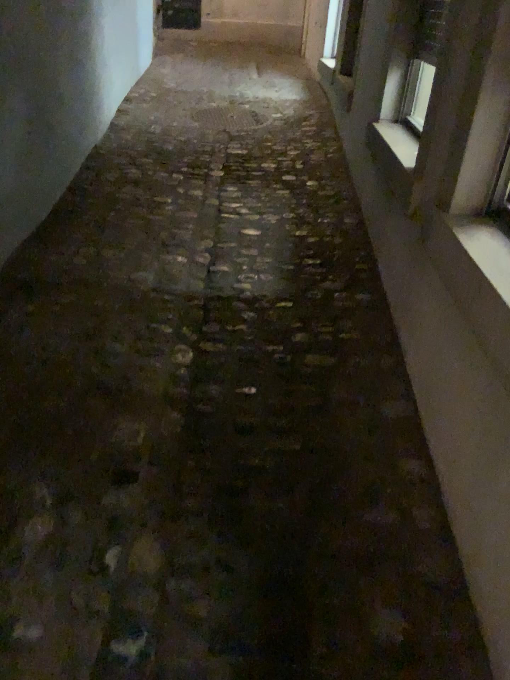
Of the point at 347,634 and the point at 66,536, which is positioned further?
the point at 66,536

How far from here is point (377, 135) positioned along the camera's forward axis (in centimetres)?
272

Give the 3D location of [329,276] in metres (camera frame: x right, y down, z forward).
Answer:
(0.34, -0.25, 2.54)

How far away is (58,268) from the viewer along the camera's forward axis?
2449 millimetres

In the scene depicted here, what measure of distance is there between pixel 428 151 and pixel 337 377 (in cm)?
83

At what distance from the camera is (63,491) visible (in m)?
1.50

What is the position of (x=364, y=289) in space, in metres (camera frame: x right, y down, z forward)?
(0.48, -0.19, 2.44)

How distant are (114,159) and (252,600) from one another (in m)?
3.12

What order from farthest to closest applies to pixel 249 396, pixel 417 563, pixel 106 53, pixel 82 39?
pixel 106 53 → pixel 82 39 → pixel 249 396 → pixel 417 563

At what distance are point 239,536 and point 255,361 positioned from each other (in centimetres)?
73

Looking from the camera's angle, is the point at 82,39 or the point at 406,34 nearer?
the point at 406,34

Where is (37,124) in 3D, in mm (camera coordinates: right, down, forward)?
(-1018, -975, 2641)

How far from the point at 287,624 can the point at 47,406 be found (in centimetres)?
96

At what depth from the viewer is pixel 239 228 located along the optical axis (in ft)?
9.64

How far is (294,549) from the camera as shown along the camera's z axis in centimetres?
140

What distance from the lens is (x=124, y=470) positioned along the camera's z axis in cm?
159

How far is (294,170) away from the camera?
12.3 feet

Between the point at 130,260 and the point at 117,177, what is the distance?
107 cm

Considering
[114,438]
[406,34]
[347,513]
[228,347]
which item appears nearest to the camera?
[347,513]

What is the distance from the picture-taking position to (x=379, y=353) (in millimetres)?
2064

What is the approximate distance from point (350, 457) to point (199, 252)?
1.39m

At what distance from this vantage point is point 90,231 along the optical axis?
278 cm

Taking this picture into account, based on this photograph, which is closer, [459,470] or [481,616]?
[481,616]
